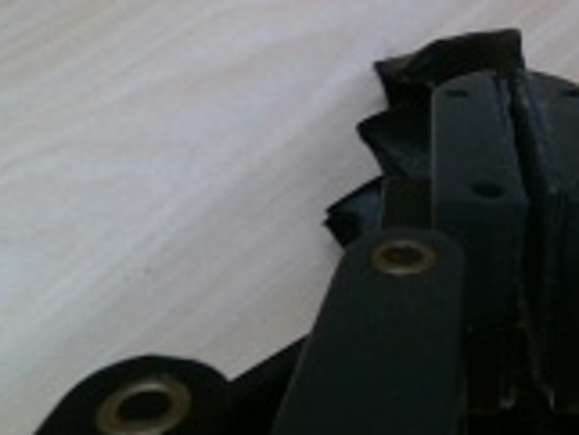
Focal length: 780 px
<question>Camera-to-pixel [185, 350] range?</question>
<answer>21.4 centimeters.</answer>
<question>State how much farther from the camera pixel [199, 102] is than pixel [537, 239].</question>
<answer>14.4 centimeters.</answer>
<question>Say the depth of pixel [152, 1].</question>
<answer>24.1 centimeters.</answer>
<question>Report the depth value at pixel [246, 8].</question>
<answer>23.7 centimeters.</answer>
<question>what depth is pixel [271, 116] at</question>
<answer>22.8 centimeters.</answer>
